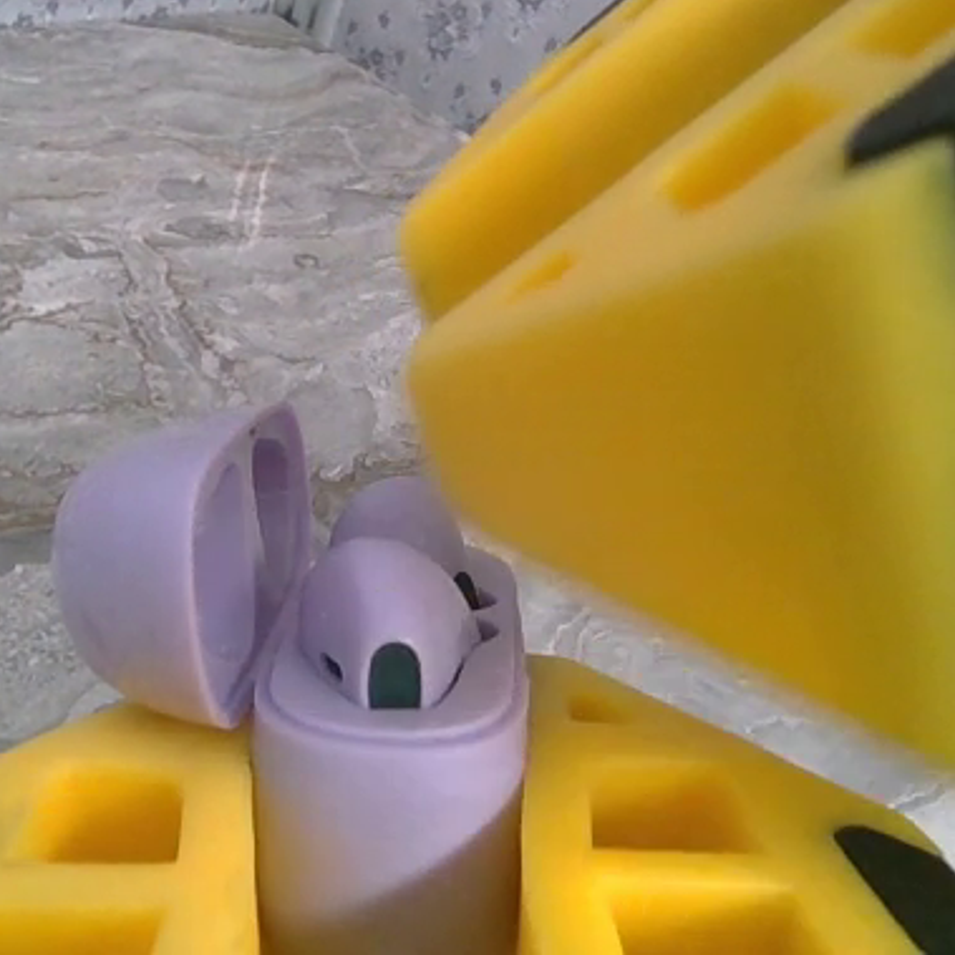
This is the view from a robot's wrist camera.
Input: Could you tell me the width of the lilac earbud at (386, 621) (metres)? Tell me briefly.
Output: Somewhere near 0.013 meters.
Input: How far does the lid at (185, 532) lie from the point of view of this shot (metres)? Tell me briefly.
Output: Around 0.063 meters.
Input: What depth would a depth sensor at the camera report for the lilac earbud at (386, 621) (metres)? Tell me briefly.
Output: About 0.067 meters from the camera.
